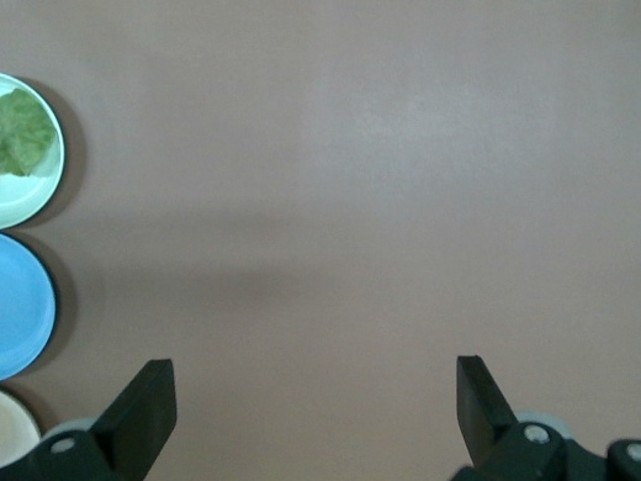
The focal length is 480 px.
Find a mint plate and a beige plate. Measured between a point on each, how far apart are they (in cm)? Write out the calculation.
Mint plate: at (35, 200), depth ≈ 60.4 cm
Beige plate: at (8, 422), depth ≈ 62.3 cm
Offset in the image plane ≈ 29.7 cm
Depth offset = 62.3 − 60.4 = 1.9 cm
Straight-line distance = √(offset in the image plane² + depth offset²) = √(29.7² + 1.9²) = 29.8 cm
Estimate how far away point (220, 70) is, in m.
0.618
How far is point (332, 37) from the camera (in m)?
0.618
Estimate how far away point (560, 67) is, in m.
0.626
